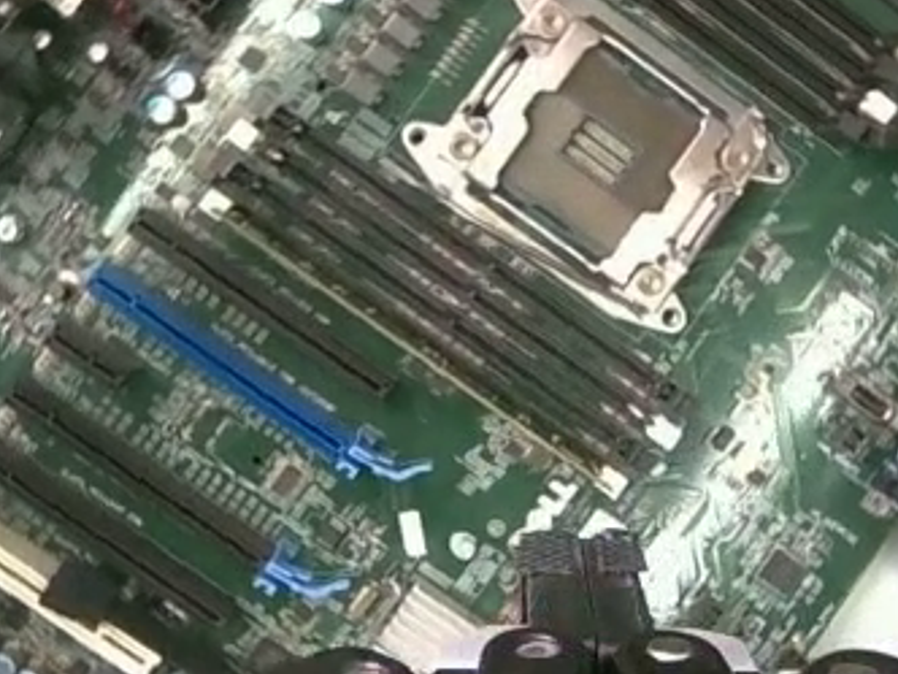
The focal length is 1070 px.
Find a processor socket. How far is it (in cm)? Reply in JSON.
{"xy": [593, 147], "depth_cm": 32.4}
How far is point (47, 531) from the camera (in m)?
0.314
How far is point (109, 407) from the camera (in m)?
0.315
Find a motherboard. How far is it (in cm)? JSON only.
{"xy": [461, 201], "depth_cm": 32.1}
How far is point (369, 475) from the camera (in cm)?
32.0
